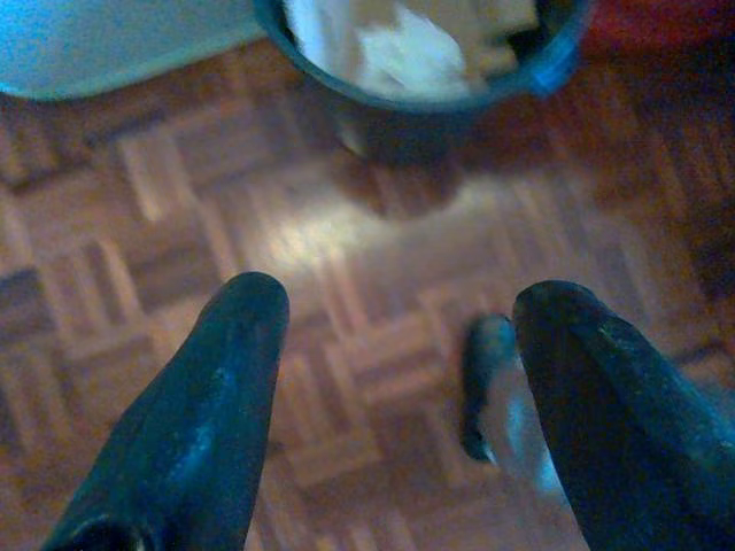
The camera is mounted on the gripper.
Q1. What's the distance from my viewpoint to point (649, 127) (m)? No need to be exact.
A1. 0.61m

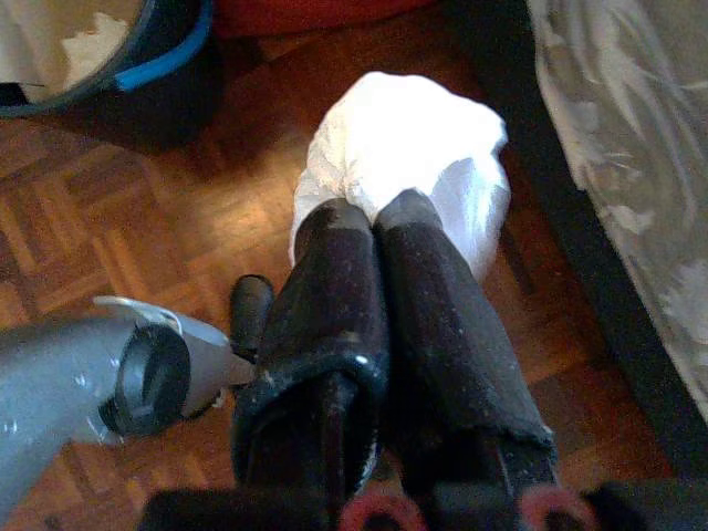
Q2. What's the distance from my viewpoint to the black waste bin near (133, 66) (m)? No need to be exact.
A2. 0.41m

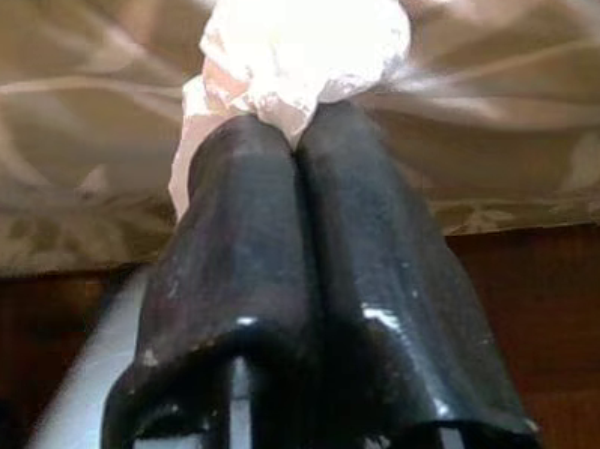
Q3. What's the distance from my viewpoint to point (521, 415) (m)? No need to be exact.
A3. 0.07m

